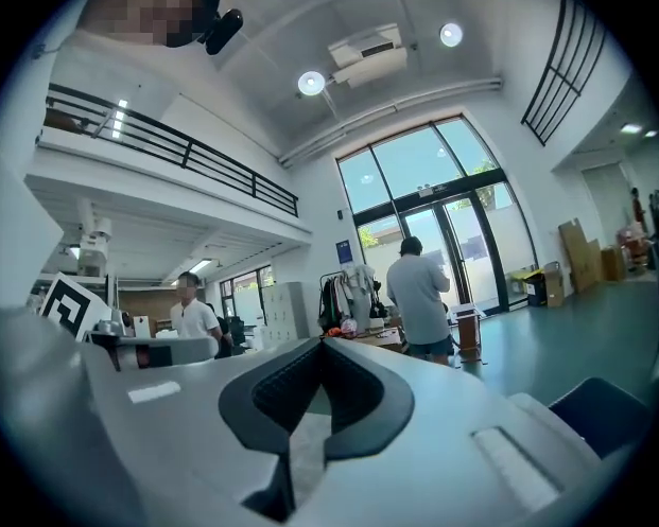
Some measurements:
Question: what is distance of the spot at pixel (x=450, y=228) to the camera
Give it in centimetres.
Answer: 262.5cm

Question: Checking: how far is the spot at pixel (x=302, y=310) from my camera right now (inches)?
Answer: 138.3in

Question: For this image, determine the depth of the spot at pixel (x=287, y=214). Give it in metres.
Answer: 2.925m

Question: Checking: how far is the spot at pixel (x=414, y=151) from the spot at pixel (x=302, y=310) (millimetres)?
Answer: 4412mm

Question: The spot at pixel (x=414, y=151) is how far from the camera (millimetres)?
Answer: 2936mm

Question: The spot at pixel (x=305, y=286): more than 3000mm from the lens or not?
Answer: yes

